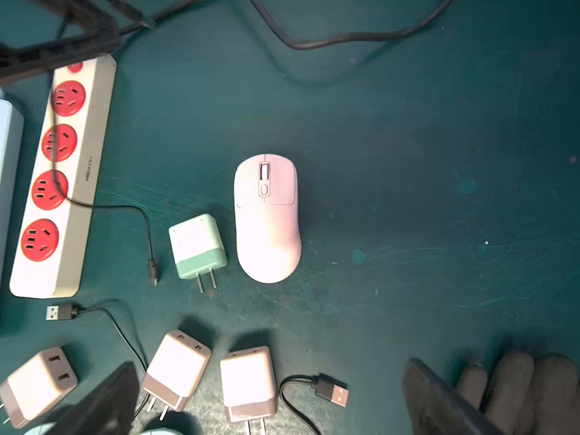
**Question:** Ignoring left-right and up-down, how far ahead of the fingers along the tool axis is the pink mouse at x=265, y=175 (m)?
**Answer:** Something like 0.178m.

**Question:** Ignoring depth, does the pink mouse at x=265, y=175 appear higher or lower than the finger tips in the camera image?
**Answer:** In the camera image, the pink mouse at x=265, y=175 appears higher than the finger tips.

